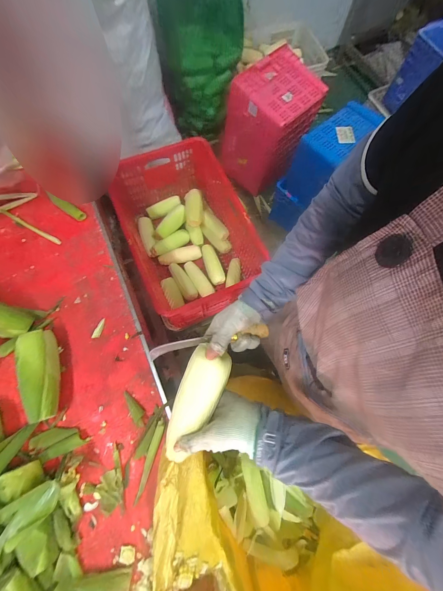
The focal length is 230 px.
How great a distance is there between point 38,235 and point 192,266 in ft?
1.751

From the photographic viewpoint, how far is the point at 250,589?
54.9 cm

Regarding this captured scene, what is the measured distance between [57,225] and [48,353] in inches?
14.32

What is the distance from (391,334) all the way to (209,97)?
1.535 m

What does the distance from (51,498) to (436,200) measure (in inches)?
26.48

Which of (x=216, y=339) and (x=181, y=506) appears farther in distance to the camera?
(x=181, y=506)

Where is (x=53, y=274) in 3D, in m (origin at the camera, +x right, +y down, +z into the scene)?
(-0.448, -0.055, 0.615)

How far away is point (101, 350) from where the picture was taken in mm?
563

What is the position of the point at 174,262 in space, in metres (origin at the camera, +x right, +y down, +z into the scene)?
(-0.204, -0.144, 1.012)

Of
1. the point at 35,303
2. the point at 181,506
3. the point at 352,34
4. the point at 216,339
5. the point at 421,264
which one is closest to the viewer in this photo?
the point at 421,264

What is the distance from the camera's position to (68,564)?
43.7cm

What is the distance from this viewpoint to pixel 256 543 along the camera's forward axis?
0.651 meters

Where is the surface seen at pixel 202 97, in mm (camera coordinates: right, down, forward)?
(-100, -1055, 1229)

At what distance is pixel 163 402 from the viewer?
53.0 cm

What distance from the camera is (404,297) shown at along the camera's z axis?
0.168 m

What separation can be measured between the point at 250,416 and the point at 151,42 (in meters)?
1.641

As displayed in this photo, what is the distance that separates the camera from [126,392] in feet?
1.746

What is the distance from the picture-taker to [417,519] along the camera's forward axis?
0.724ft

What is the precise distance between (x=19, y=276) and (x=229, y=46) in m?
1.556

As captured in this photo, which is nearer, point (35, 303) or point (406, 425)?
point (406, 425)

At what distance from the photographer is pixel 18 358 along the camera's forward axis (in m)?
0.491

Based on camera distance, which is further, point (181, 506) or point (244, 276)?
point (244, 276)

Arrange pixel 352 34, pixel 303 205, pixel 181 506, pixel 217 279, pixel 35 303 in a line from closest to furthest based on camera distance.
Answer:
pixel 181 506 → pixel 35 303 → pixel 217 279 → pixel 303 205 → pixel 352 34
